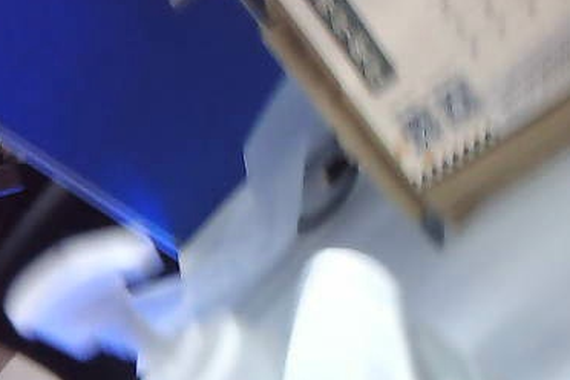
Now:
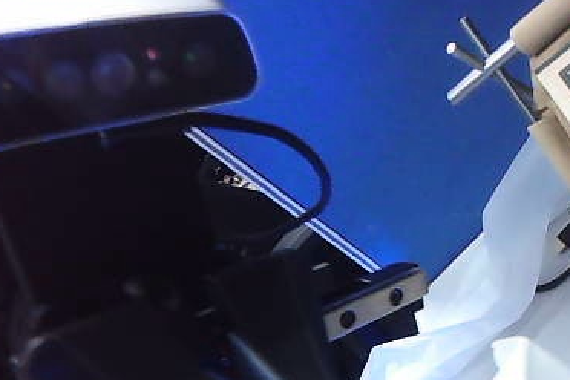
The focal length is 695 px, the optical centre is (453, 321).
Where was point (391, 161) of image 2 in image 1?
[133, 96]
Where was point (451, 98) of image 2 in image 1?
[175, 5]
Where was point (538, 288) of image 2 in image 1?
[301, 225]
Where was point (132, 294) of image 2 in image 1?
out of view
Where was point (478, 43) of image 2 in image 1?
out of view
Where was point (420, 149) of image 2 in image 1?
[166, 83]
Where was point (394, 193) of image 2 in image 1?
[140, 133]
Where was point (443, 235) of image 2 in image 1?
[203, 180]
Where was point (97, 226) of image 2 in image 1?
out of view
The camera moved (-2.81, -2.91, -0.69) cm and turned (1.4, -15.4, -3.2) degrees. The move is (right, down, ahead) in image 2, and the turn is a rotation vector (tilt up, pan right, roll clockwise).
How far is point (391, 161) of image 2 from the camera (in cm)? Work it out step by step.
Same point in image 1: (133, 96)
Lens distortion: small
Without the rotation = (133, 96) rotated by (-1.4, 15.4, 3.2) degrees = (351, 120)
Disparity in y = 120 − 161 = -41 px
Pixels from centre = 120 − 321 = -201 px
Depth = (focal length × move down − pixels from centre × move ahead) / disparity = (695 × (-2.91) − (-201) × (-0.69)) / (-41) = (-2022.45 − 138.69) / (-41) = -2161.14 / (-41) = 52.7 cm
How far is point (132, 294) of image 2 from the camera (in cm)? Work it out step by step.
Same point in image 1: out of view, so can't triangulate
Estimated depth ≈ 16.6 cm
